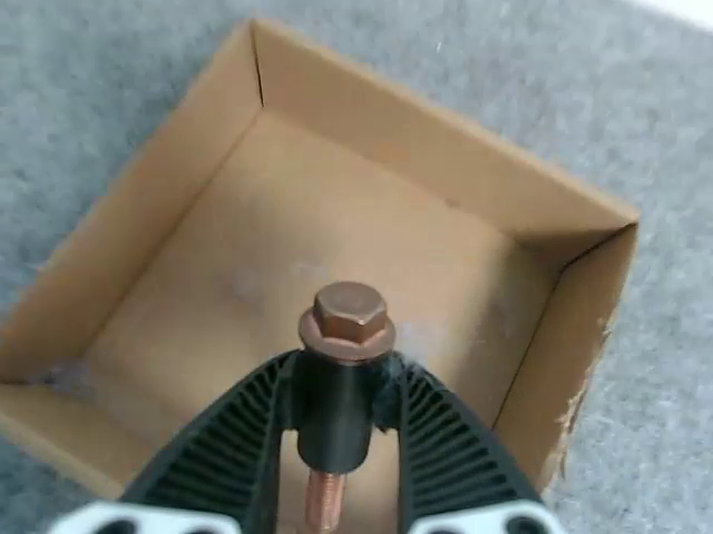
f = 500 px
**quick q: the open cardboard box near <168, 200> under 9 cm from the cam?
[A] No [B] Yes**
[A]

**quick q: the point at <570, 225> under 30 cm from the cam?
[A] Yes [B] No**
[A]

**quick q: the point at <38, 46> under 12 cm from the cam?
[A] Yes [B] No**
[B]

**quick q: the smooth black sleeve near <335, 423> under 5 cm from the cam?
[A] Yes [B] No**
[B]

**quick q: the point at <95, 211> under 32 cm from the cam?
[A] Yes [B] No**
[A]

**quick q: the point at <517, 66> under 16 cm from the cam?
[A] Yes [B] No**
[B]

